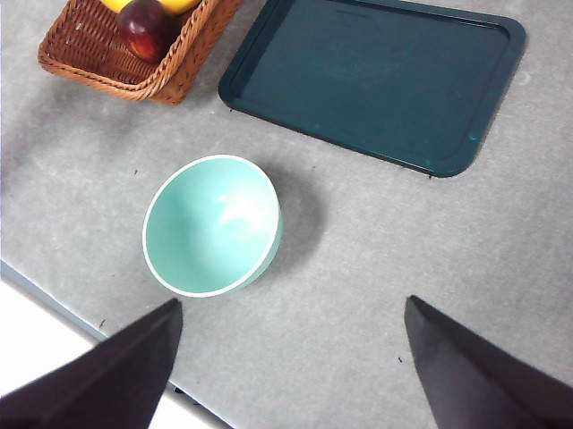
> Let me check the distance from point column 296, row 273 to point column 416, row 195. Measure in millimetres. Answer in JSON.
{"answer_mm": 122}
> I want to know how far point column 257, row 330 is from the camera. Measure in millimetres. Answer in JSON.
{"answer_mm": 341}
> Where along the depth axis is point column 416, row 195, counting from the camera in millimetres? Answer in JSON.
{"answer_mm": 341}
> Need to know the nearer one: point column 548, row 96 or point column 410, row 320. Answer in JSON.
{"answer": "point column 410, row 320"}
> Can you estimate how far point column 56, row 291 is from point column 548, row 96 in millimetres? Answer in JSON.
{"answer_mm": 492}
